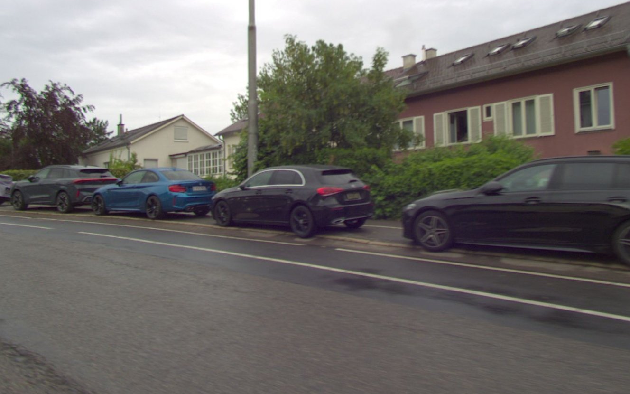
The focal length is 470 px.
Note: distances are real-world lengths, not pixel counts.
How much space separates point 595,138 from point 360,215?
33.6 feet

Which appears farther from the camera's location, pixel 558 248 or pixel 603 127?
pixel 603 127

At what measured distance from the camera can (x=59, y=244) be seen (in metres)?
9.94

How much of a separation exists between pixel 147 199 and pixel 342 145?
234 inches

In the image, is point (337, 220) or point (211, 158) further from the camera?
point (211, 158)

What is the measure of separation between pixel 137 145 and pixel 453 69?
1077 inches

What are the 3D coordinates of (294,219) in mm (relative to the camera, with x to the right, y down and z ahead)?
(-410, 425, 9666)

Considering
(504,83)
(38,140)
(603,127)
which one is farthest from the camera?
(38,140)

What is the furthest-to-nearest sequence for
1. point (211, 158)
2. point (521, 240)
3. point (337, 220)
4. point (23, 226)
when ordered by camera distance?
point (211, 158)
point (23, 226)
point (337, 220)
point (521, 240)

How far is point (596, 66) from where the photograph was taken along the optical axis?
1514 centimetres

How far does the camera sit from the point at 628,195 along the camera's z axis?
19.3 feet

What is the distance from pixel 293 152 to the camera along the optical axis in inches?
569

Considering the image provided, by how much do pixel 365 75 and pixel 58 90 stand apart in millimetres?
37376

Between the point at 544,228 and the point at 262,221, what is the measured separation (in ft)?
19.0

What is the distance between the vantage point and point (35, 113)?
44289mm

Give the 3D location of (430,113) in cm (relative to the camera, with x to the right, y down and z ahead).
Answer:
(505, -356, 2052)

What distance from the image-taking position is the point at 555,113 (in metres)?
16.3

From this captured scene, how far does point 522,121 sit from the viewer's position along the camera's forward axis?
57.6 ft

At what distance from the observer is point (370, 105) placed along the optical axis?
579 inches

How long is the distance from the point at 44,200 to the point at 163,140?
24.7 metres

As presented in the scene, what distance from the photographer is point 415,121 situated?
21.1 m

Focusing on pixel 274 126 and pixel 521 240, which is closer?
pixel 521 240

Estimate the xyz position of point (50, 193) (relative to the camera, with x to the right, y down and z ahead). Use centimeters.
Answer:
(-897, -12, 1617)
